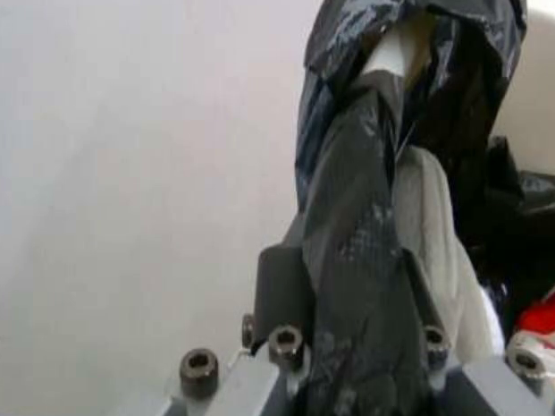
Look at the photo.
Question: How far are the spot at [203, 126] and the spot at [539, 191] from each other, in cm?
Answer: That's roughly 23.8 cm.

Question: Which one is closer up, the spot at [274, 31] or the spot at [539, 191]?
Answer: The spot at [539, 191] is closest.

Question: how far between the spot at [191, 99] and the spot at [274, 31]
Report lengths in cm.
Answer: About 7.3 cm.

